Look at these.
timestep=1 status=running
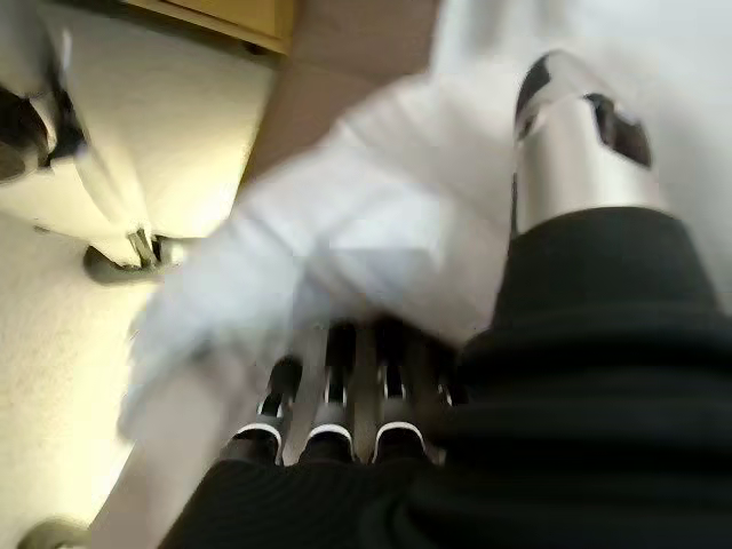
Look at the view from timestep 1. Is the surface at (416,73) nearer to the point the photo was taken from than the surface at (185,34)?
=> yes
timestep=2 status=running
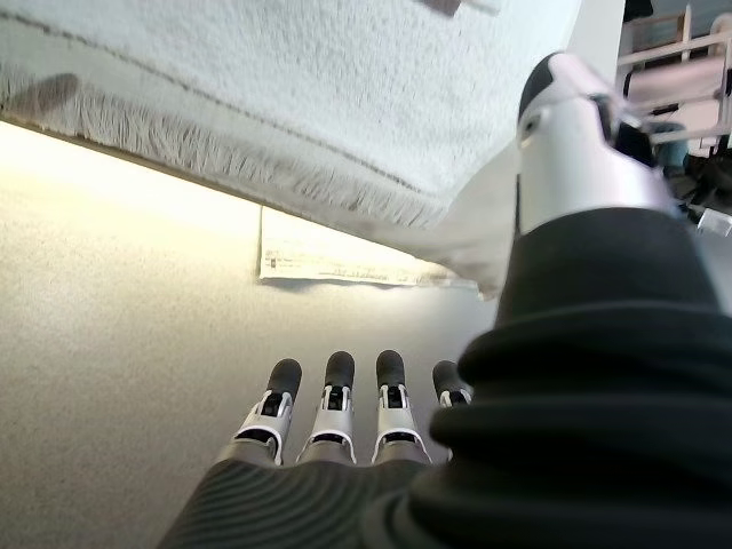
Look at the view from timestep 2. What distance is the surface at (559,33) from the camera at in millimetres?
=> About 375 mm.
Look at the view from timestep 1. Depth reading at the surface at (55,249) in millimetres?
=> 419 mm.
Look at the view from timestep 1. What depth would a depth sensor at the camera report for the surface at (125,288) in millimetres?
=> I'd say 429 mm.
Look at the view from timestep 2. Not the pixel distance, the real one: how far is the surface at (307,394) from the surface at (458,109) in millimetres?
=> Just about 517 mm.
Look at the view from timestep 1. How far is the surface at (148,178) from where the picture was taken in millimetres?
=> 470 mm from the camera.
